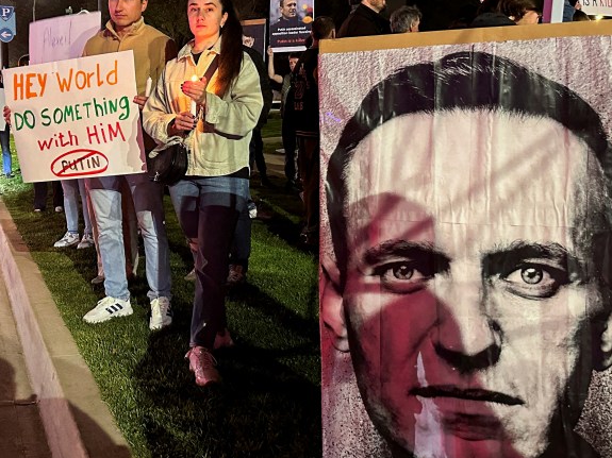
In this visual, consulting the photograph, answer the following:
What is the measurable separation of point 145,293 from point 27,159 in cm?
130

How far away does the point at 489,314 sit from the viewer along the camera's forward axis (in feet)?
6.31

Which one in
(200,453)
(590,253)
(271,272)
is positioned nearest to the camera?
(590,253)

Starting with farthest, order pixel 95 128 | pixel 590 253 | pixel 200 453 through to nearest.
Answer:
pixel 95 128 → pixel 200 453 → pixel 590 253

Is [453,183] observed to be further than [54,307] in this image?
No

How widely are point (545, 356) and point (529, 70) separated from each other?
2.31ft

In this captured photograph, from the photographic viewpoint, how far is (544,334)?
187cm

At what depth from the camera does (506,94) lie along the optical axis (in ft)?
6.21

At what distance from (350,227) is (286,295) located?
3.50 metres

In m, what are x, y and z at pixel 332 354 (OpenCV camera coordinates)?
(0.08, 0.36, 2.18)

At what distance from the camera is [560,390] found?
73.8 inches

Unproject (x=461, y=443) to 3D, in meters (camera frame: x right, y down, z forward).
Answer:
(0.41, 0.56, 2.00)

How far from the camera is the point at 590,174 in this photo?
180 cm

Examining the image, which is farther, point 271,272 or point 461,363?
point 271,272

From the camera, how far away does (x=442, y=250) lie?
6.52 feet

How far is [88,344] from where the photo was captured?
4.60 meters

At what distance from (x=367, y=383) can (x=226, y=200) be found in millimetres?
2007

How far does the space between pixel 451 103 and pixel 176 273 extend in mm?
4764

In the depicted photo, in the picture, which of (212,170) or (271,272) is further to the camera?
(271,272)

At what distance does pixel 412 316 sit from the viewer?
2042 millimetres

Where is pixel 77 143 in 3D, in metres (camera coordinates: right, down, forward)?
(-1.47, -0.55, 5.04)

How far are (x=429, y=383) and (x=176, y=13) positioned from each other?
35.3 metres

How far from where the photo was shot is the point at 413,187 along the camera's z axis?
2.00m
